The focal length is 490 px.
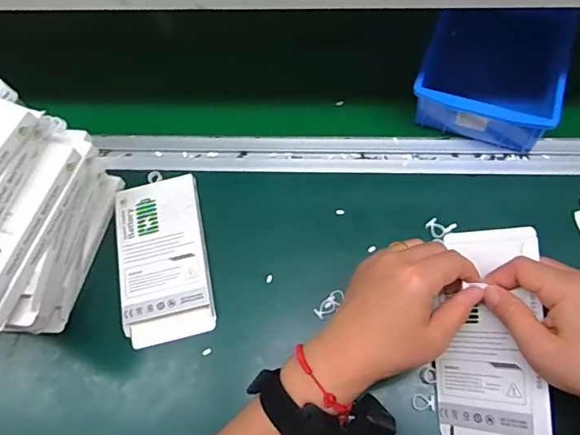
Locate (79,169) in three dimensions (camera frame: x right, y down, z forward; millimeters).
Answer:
(-155, -36, 383)

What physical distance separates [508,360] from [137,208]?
0.35 meters

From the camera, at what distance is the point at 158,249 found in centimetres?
47.0

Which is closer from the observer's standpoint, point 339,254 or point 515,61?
point 339,254

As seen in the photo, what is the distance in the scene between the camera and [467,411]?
375 millimetres

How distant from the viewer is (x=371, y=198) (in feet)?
1.56

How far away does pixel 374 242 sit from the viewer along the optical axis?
457 millimetres

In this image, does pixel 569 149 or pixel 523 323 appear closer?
pixel 523 323

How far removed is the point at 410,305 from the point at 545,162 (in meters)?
0.26

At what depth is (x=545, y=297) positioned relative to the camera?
324 mm

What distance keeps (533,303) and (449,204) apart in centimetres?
13.7

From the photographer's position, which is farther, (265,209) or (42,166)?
(265,209)

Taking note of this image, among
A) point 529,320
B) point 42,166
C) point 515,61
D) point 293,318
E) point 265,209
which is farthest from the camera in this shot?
point 515,61

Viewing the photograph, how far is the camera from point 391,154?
498 millimetres

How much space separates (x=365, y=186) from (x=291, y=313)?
0.14m

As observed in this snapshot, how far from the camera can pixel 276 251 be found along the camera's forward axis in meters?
0.47

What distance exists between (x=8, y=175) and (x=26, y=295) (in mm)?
87

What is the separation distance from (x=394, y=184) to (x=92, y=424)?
34.1cm

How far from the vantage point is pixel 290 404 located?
33.4 centimetres

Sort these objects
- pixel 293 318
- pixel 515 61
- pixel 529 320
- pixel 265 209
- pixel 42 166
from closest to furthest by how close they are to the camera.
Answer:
pixel 529 320 → pixel 42 166 → pixel 293 318 → pixel 265 209 → pixel 515 61

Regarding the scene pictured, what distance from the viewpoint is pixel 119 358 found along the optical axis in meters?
0.45

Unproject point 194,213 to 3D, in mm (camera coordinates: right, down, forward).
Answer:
(-88, -5, 476)

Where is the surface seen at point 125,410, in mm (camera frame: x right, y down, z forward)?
(-136, 162, 431)
